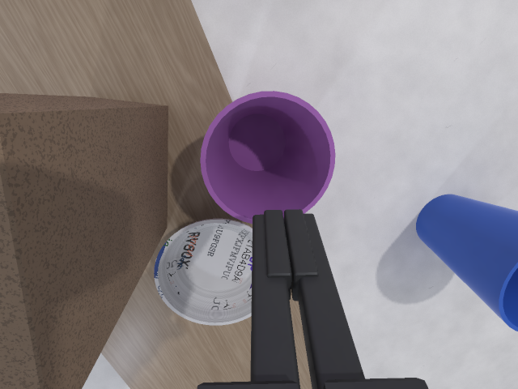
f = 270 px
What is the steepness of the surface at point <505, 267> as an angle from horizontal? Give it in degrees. 83
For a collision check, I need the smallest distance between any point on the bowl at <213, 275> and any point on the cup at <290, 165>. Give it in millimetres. 34
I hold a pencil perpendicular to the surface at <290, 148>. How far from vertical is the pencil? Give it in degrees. 82
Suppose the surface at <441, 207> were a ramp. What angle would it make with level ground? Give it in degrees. 83
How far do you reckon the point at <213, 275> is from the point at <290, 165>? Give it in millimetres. 139
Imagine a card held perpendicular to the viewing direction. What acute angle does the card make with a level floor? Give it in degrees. 19
